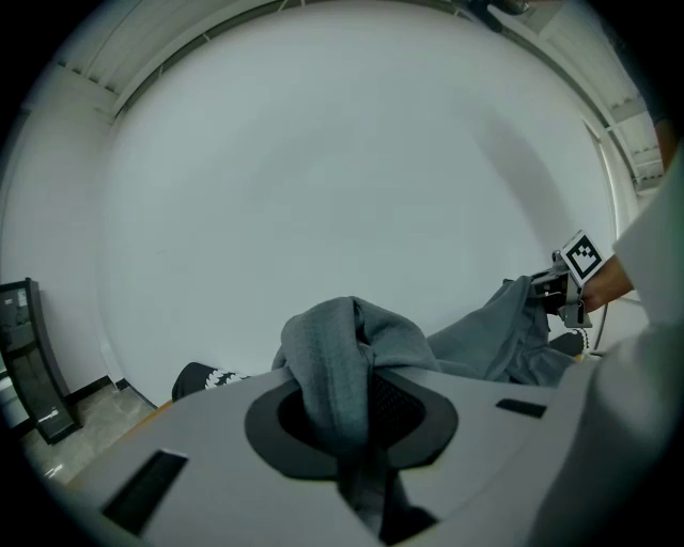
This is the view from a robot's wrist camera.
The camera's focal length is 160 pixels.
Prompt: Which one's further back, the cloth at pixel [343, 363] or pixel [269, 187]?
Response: pixel [269, 187]

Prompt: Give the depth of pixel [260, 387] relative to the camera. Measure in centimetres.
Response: 6.5 centimetres

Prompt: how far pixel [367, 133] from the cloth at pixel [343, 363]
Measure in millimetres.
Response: 491 millimetres

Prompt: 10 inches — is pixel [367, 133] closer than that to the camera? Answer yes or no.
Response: no

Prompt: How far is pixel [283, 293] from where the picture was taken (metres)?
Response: 0.396 metres

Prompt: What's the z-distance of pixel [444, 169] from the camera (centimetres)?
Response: 34.0 centimetres

